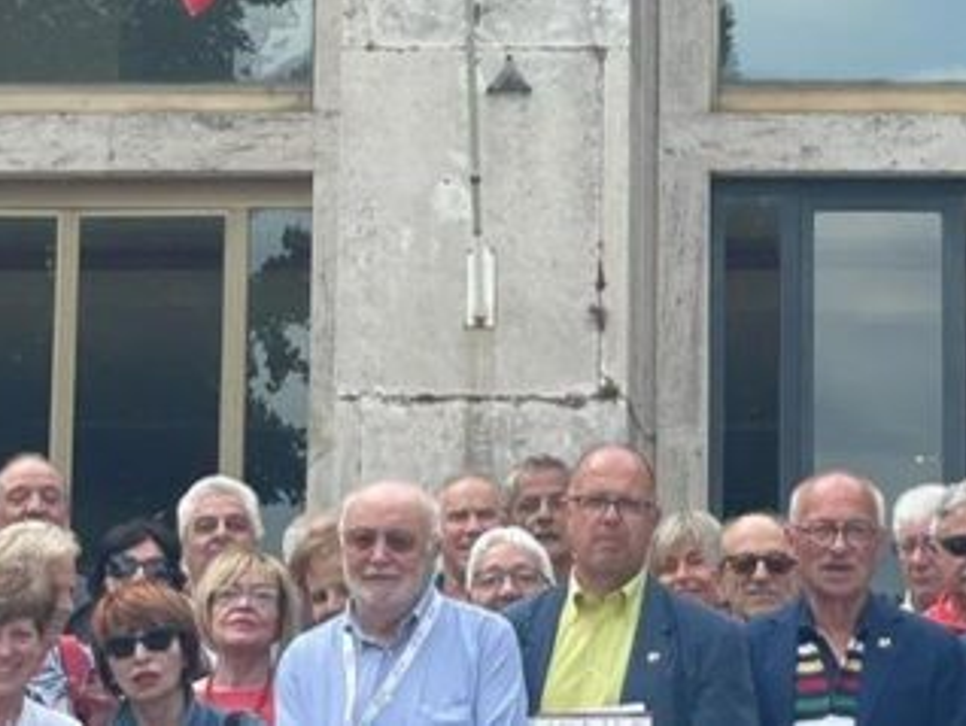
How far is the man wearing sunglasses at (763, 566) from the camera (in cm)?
1266.4
